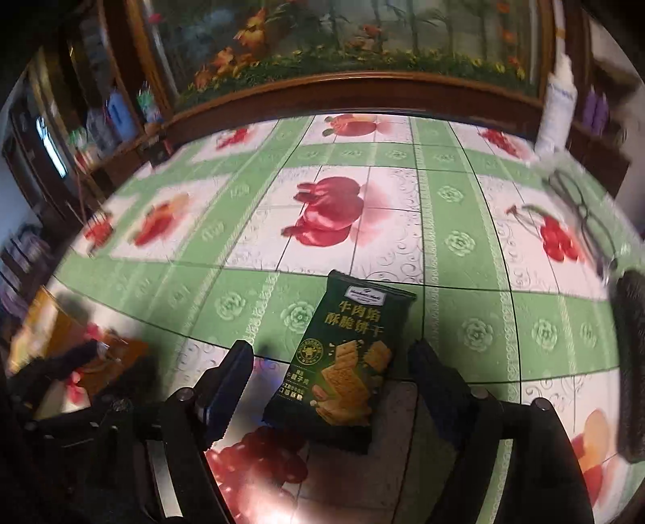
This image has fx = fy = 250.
From the image, the width of the cracker pack near <325, 399> is estimated at 4.3 centimetres.
The cracker pack near <325, 399> has a depth from the camera of 9.9 centimetres.
